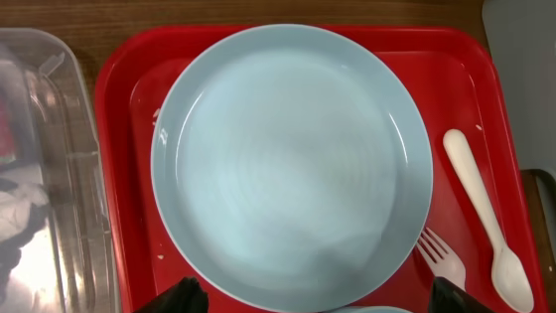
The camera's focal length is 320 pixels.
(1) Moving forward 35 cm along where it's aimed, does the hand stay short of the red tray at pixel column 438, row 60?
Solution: No.
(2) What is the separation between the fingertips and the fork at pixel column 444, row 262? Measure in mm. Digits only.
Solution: 175
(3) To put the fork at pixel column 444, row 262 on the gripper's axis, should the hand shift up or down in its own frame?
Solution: down
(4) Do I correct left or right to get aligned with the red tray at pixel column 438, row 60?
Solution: right
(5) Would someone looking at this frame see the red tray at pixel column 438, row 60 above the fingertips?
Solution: Yes.
